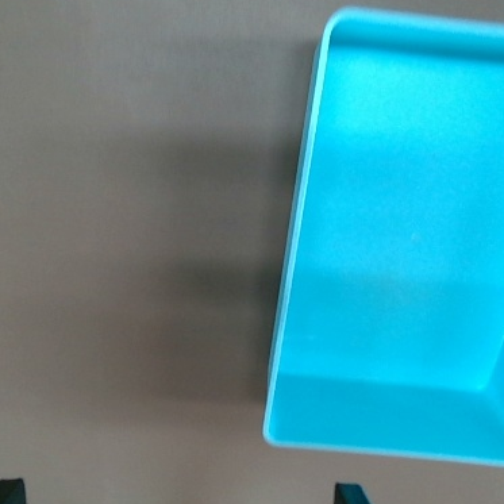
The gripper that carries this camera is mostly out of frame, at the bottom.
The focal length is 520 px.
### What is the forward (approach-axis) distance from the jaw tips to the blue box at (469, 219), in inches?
12.0 inches

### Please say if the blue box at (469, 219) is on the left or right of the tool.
Right

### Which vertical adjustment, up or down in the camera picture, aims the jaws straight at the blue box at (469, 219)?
Up

